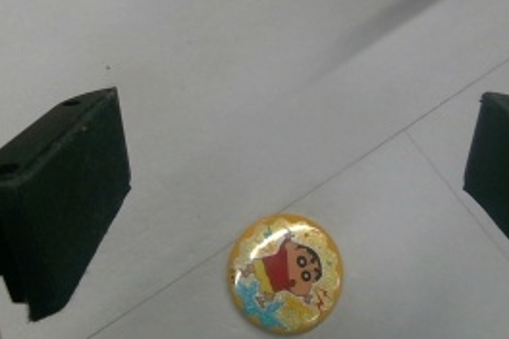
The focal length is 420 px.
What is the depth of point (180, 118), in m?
0.183
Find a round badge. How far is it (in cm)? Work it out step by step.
Position in the image: (286, 270)
Endpoints: (285, 214), (285, 334)
Apparent size = 334 - 214 = 120 px
Actual size ≈ 4.4 cm
Depth = focal length · actual size / apparent size = 420 · 4.4 / 120 = 15.4 cm
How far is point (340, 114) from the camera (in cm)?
18.3
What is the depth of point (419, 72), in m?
0.190
